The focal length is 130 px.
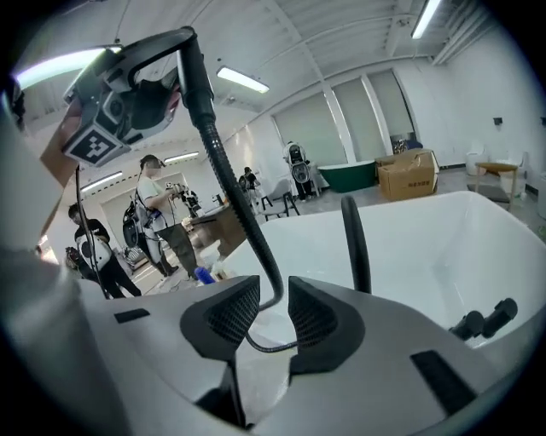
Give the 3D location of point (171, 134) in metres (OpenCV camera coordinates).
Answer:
(-2.737, -2.167, 2.758)

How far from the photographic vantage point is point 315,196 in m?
3.302

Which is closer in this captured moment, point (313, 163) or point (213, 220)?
point (213, 220)

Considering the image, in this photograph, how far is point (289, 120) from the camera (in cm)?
334.1

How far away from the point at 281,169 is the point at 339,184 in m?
1.943

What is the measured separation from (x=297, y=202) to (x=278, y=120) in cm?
261.4

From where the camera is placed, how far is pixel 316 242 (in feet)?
2.715

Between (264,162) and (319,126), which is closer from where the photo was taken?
(319,126)

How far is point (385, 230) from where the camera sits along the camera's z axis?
23.10 inches

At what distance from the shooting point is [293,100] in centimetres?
294.9

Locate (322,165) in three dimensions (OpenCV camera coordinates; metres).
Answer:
(1.479, -1.357, 3.459)

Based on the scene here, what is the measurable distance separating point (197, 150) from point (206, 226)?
172.81 inches

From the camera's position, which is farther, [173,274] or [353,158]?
[353,158]

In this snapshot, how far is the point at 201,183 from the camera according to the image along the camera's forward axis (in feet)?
19.602

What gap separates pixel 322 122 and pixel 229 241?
3658 mm

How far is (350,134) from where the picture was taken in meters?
2.705

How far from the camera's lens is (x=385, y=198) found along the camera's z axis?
5.807 ft
